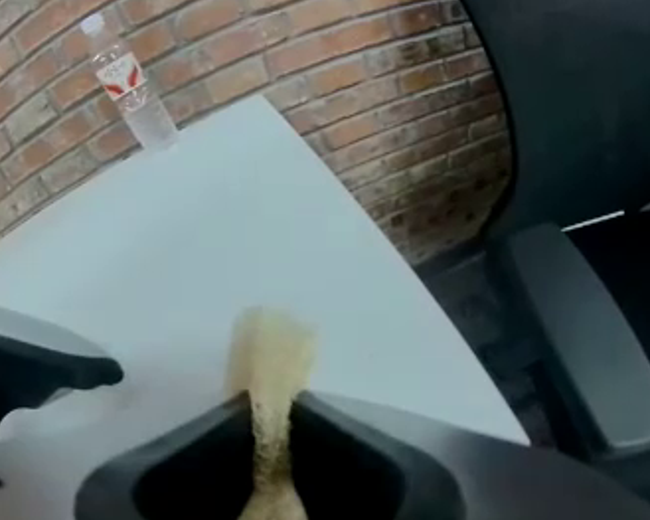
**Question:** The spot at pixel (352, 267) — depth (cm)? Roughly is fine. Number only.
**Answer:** 17

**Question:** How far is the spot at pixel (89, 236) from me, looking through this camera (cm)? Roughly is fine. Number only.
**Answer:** 29

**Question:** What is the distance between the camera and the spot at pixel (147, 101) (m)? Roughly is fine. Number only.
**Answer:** 0.36

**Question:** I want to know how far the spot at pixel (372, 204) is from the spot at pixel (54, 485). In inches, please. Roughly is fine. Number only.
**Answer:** 29

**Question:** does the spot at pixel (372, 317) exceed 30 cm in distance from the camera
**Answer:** no

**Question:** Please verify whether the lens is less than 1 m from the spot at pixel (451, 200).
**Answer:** yes

